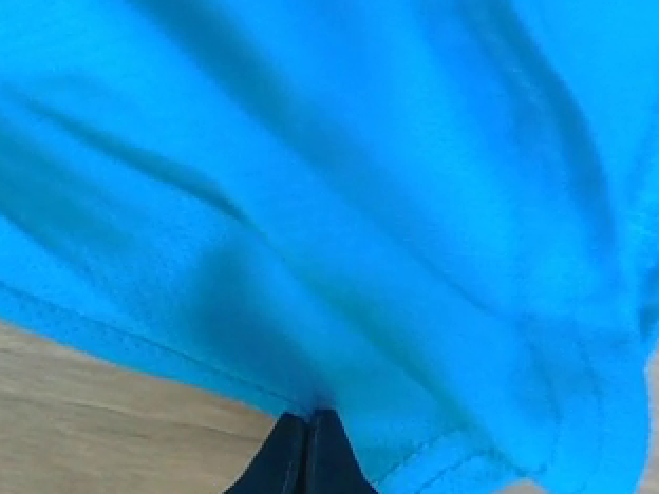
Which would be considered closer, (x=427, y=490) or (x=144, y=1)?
(x=144, y=1)

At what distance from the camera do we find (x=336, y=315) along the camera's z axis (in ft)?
0.47

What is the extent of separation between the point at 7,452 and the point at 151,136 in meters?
0.07

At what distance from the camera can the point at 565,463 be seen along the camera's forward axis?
0.15m

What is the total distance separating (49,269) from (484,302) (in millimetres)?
74

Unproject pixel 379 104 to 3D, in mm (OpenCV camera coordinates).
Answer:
(8, -22, 132)

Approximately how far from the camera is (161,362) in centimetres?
14.5

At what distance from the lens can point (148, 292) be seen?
141 mm

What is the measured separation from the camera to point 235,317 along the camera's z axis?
14.3cm

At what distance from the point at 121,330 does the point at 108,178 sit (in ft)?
0.09

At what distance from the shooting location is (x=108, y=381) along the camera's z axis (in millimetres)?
147

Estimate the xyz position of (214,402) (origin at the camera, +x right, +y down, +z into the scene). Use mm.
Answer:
(-21, 28, 148)

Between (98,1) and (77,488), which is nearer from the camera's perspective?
(98,1)

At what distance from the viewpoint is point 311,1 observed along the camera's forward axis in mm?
127

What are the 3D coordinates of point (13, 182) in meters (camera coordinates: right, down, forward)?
(-0.051, -0.010, 0.136)

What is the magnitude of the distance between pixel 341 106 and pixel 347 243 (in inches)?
0.89

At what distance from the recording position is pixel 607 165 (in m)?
0.14

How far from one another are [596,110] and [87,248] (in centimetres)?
8.5

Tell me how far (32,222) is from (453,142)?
2.74 inches

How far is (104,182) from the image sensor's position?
136 millimetres
